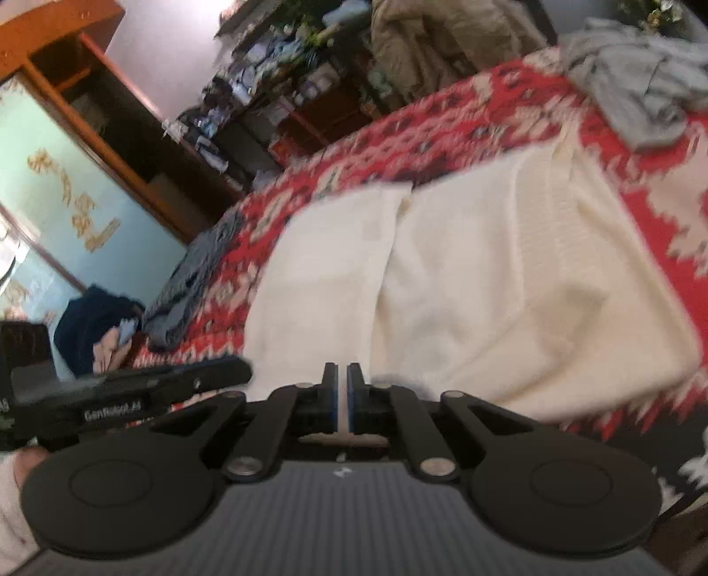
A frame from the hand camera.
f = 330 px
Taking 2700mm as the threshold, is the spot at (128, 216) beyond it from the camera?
no

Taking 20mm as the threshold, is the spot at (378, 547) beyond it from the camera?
yes

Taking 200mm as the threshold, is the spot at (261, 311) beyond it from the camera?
yes

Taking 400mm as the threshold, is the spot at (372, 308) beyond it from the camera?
no

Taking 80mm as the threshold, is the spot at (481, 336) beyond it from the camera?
yes

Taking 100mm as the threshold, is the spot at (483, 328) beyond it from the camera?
yes

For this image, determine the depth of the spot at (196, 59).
1762mm

